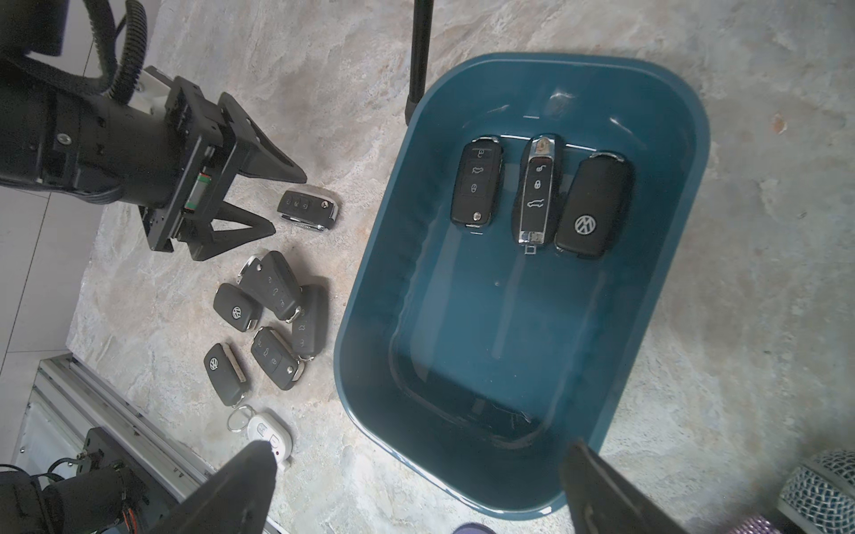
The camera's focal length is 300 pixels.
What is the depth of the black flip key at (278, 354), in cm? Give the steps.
Physical size ≈ 3.7 cm
Opposite edges: (263, 369), (289, 346)
Size in pixels = √((289 − 263)² + (369 − 346)²) = 35 px
Depth = focal length × physical size ÷ size in pixels = 300 × 3.7 ÷ 35 = 31.7 cm
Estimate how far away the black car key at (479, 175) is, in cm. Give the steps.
Physical size ≈ 7.0 cm
Opposite edges: (470, 226), (487, 136)
Size in pixels = √((487 − 470)² + (226 − 136)²) = 92 px
Depth = focal length × physical size ÷ size in pixels = 300 × 7.0 ÷ 92 = 22.8 cm
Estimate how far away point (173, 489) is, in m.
0.354
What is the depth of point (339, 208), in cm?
31.7
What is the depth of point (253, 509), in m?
0.082
